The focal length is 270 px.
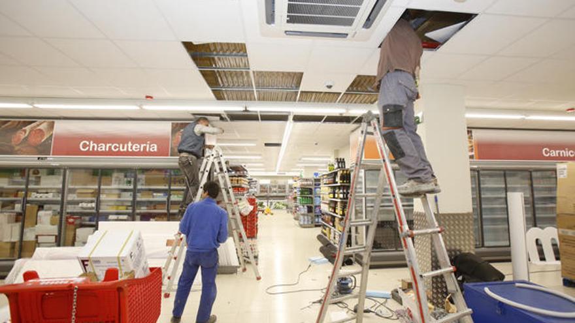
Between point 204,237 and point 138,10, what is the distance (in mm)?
2608

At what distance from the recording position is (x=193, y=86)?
193 inches

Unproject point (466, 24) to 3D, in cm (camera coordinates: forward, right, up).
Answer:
(301, 203, 156)

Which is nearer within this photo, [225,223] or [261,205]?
[225,223]

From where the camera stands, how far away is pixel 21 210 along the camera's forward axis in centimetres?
588

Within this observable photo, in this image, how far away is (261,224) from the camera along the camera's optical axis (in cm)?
1340

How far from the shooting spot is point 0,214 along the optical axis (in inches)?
229

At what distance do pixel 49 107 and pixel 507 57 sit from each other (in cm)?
838

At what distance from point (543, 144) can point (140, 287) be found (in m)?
9.08

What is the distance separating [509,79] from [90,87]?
7.33m

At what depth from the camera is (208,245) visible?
122 inches

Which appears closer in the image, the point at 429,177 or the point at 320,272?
the point at 429,177

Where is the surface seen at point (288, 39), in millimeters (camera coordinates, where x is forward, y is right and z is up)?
(3363, 12, 1550)

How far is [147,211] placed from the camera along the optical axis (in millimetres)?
6355

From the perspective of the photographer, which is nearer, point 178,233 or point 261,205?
point 178,233

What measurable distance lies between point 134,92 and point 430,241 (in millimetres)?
5794

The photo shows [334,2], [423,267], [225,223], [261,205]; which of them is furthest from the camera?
[261,205]

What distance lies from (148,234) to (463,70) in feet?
19.9

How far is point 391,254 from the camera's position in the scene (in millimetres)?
5535

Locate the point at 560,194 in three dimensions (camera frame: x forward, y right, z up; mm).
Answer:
(4664, 4811, -575)

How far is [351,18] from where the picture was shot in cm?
278

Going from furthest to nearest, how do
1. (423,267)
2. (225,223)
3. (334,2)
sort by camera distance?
(423,267) > (225,223) > (334,2)

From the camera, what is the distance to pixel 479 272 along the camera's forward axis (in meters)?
3.14
